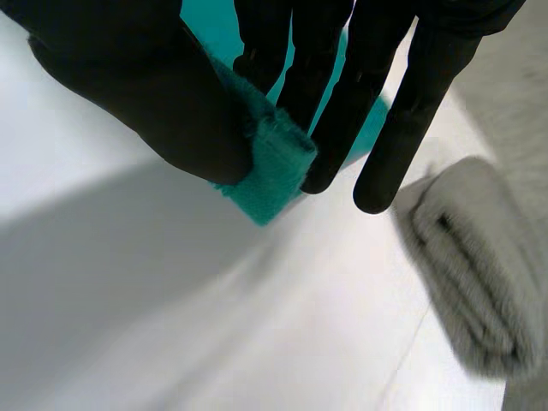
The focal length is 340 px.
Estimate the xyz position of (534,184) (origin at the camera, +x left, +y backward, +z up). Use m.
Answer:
(-0.471, -0.597, 0.033)

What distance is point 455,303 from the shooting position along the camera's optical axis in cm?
30.2

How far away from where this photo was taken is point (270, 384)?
0.197 m

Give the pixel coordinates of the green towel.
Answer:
(274, 167)

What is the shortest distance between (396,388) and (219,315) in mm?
158

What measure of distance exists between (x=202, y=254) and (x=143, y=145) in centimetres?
7.6

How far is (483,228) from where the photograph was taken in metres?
0.290

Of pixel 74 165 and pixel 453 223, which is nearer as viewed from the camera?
pixel 74 165

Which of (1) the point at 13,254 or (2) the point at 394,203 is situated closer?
(1) the point at 13,254

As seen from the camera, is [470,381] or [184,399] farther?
[470,381]

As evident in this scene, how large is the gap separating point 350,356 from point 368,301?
0.049 meters

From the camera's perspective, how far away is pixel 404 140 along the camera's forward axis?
0.404 ft

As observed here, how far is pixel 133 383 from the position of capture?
15.7 cm

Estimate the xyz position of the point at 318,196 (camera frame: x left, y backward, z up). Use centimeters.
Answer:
(-4.0, -28.3, 0.5)

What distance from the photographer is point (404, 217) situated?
1.047ft

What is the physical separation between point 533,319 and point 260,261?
0.246 m

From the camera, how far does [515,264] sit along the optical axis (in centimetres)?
30.7

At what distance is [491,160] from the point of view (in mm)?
600
